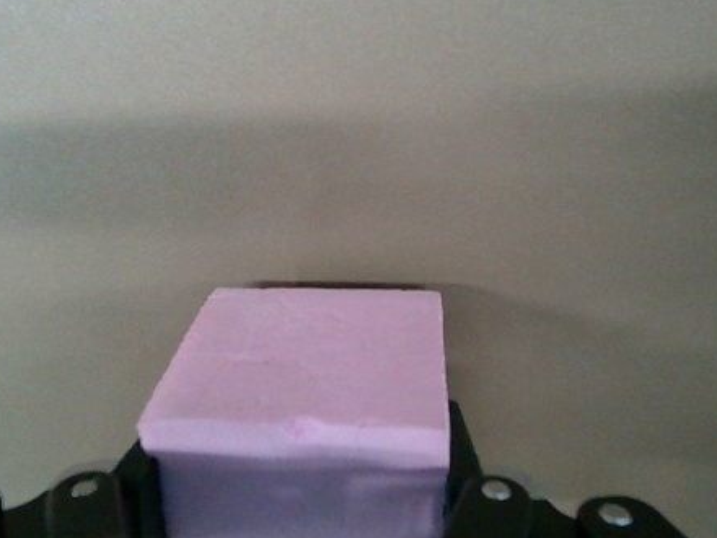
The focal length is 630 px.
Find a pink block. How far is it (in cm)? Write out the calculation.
Location: (294, 423)
Opposite edges: (142, 441), (448, 441)
Apparent size = 448 - 142 = 306 px
Real size ≈ 5.9 cm
Depth = focal length · real size / apparent size = 630 · 5.9 / 306 = 12.1 cm
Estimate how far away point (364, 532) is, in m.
0.122
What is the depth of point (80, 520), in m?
0.103
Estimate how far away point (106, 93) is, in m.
0.171
